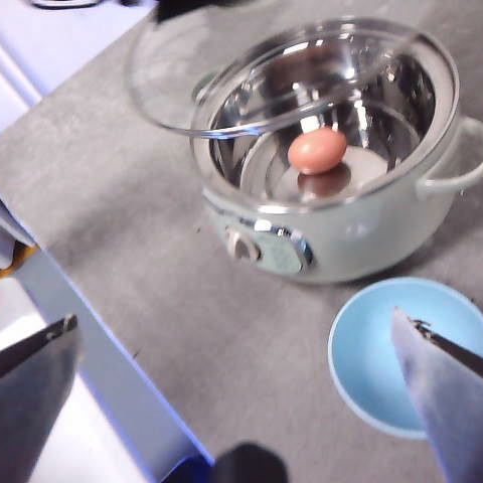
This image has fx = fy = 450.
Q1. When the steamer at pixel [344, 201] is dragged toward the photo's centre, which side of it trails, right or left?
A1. right

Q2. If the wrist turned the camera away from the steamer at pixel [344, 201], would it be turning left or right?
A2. left

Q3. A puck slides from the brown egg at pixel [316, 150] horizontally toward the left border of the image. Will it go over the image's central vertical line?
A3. yes

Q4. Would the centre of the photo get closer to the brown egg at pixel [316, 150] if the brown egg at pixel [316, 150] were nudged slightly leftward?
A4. yes

